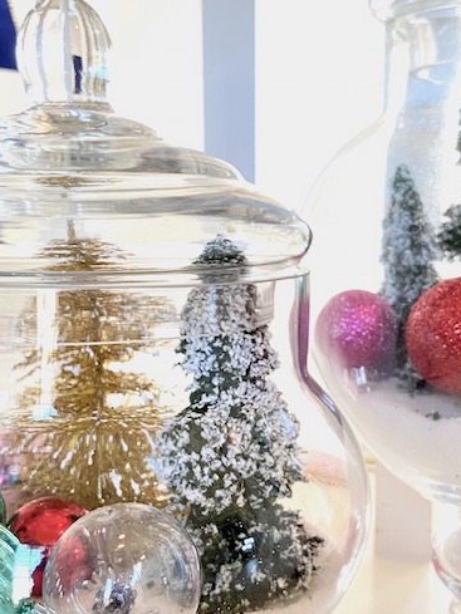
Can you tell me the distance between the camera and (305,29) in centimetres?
89

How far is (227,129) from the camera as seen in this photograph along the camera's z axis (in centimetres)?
71

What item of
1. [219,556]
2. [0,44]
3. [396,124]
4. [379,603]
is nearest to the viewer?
[219,556]

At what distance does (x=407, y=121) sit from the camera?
1.51 ft

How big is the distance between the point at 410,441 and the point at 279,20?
43 cm

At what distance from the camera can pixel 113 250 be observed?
336mm

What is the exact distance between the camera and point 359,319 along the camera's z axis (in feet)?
1.45

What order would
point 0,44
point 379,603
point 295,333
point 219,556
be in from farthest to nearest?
point 0,44
point 379,603
point 295,333
point 219,556

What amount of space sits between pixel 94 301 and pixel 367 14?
644 mm

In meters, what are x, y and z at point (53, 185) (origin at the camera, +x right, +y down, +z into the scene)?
(-0.06, -0.04, 0.33)

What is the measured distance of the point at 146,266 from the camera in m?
0.33

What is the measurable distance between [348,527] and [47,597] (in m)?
0.14

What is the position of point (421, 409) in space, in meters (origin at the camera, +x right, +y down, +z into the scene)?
(0.09, 0.05, 0.42)

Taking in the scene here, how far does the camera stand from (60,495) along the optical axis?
13.2 inches

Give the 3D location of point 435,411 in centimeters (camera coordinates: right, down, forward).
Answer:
(9, 5, 41)

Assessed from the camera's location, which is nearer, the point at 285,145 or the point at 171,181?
the point at 171,181

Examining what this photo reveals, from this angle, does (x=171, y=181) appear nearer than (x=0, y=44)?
Yes

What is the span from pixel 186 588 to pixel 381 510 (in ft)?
1.29

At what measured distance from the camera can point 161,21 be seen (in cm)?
92

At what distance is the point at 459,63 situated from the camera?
44 centimetres

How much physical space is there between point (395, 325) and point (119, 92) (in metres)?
0.50

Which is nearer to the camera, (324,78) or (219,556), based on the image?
(219,556)

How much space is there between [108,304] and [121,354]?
0.02 meters
